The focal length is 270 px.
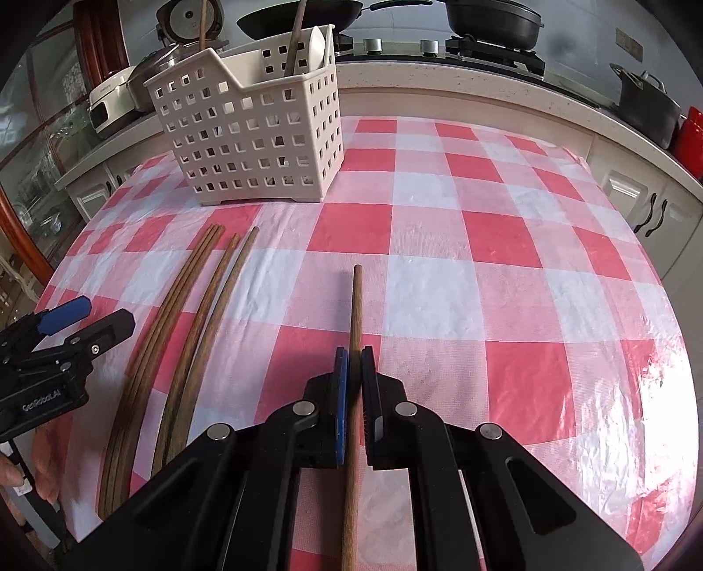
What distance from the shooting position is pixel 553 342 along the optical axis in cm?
12.5

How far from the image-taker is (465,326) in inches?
5.46

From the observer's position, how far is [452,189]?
21.9 cm

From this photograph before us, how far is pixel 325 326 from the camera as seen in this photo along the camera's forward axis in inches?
5.76

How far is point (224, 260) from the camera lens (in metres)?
0.180

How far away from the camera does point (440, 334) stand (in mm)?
138

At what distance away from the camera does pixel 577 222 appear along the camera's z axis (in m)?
0.188

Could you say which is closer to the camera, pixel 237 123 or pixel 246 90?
pixel 246 90

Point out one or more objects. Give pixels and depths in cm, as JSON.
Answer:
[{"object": "single chopstick", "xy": [356, 302], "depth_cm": 14.9}]

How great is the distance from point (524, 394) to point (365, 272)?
4.59 inches

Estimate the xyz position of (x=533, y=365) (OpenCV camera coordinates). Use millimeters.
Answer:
(98, 41, 119)

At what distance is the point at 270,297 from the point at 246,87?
145 mm

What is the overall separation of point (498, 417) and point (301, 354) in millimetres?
105

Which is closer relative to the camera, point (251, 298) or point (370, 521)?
point (370, 521)

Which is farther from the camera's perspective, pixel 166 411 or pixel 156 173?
pixel 156 173

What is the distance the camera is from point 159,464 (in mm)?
94

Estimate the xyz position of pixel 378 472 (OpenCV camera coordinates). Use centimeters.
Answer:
(1.1, 7.9, 9.9)

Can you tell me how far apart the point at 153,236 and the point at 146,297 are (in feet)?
0.294
